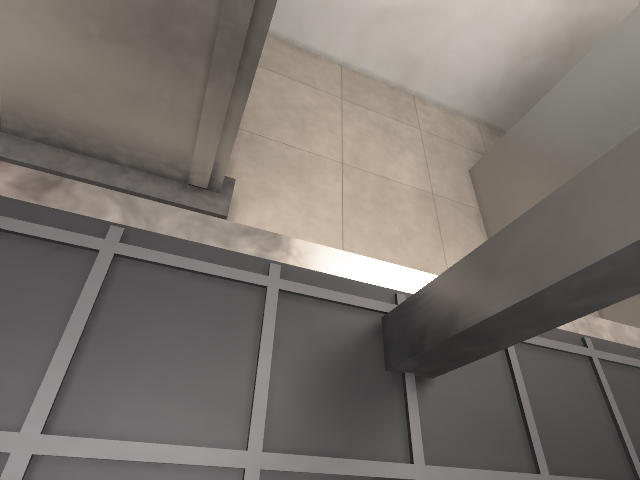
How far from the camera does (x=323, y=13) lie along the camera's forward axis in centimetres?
240.2

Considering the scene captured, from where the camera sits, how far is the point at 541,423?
0.59 meters

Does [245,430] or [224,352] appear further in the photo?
[224,352]

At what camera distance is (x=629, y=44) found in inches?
67.59

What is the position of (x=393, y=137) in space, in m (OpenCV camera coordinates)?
(0.472, -0.658, 2.437)

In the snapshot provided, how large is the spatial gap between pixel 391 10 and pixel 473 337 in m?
2.51

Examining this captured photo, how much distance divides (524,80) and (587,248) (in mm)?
2971

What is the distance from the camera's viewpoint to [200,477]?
0.38 metres

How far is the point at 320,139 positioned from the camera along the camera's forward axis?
213.2cm

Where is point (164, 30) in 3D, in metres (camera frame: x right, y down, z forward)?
(-0.407, -0.548, 0.994)

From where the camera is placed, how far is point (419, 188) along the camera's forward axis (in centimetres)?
225.1

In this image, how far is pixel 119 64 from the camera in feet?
3.52

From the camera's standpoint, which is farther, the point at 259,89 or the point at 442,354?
the point at 259,89

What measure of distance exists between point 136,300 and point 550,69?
3.14m

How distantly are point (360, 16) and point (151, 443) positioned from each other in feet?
8.65

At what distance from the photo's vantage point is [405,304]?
0.53 metres

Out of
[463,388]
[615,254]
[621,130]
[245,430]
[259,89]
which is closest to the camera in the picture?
[615,254]

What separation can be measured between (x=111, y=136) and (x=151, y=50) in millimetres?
386

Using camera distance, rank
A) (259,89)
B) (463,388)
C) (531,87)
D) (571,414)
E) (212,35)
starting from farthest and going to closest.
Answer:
(531,87), (259,89), (212,35), (571,414), (463,388)

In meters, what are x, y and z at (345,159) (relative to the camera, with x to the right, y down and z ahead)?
(0.143, -0.450, 2.124)

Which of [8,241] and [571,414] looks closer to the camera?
[8,241]

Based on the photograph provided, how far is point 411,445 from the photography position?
0.48m

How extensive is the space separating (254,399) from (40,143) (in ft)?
4.45
